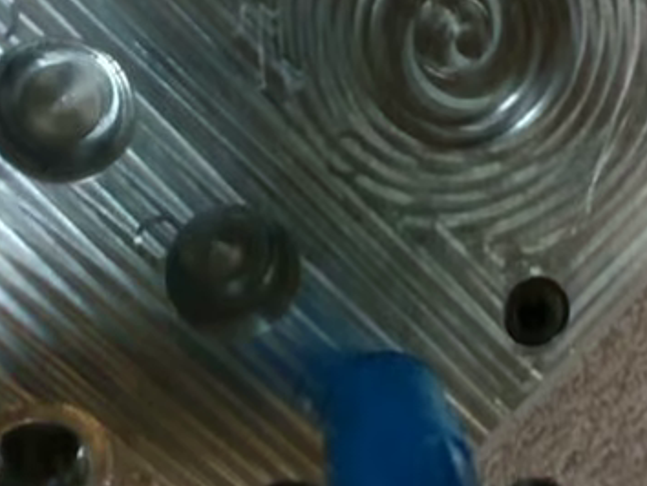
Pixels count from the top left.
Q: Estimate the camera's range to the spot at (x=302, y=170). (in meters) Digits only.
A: 0.15
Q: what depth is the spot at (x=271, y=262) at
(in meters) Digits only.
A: 0.15
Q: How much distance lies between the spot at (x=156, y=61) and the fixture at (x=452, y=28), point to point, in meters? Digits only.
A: 0.04
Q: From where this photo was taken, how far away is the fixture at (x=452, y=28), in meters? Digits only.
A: 0.15
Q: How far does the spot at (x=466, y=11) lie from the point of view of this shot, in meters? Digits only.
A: 0.15
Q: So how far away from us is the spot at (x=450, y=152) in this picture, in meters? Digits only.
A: 0.15
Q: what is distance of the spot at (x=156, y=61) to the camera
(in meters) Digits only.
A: 0.14
